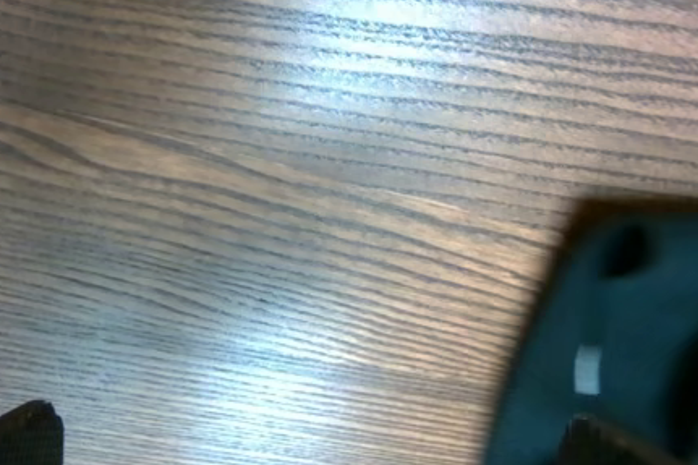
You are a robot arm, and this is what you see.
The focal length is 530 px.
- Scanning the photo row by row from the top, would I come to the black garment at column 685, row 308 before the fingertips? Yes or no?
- Yes.
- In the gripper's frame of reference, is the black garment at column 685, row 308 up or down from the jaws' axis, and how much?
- The gripper's vertical error to the black garment at column 685, row 308, expressed in its own frame, is 2.0 inches down.
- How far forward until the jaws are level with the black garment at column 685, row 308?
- Along the tool axis, the black garment at column 685, row 308 sits beyond the tool tip by 4.7 inches.
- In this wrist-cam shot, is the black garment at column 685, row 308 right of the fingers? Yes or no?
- yes
